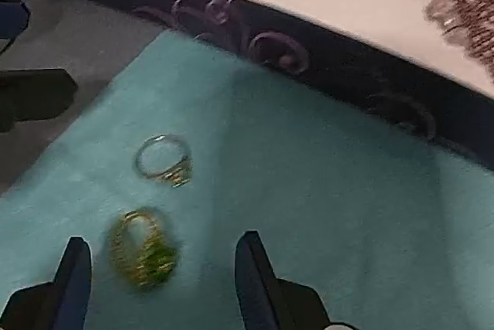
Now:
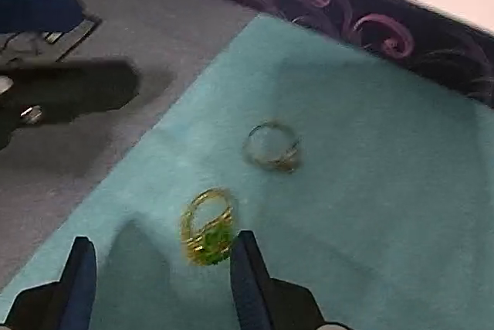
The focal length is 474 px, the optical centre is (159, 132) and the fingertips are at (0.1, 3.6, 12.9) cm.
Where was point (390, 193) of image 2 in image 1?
[276, 208]
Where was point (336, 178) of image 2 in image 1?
[222, 193]
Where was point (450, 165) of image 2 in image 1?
[341, 181]
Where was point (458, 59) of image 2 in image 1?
[355, 75]
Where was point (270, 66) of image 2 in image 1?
[166, 83]
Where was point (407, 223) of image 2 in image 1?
[292, 239]
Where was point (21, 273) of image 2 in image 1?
out of view
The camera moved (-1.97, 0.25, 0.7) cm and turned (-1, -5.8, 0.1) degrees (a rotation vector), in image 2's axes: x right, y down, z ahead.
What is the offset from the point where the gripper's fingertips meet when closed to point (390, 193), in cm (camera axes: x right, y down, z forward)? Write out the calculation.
In image 1: (276, 208)
Lens distortion: too large to triangulate
Estimated depth ≈ 12.9 cm
Right of the camera ≈ 6.9 cm
Down from the camera ≈ 1.8 cm
From the fingertips = (right, down, depth) − fingertips = (6.9, 1.8, 12.9) − (0.1, 3.6, 12.9) = (6.8, -1.8, 0.0) cm
Between the fingers? no
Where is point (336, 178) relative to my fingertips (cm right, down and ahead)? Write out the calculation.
In image 1: (222, 193)
Lens distortion: too large to triangulate
Estimated depth ≈ 13.7 cm
Right of the camera ≈ 5.4 cm
Down from the camera ≈ 1.4 cm
From the fingertips = (right, down, depth) − fingertips = (5.4, 1.4, 13.7) − (0.1, 3.6, 12.9) = (5.3, -2.2, 0.8) cm
Between the fingers? no
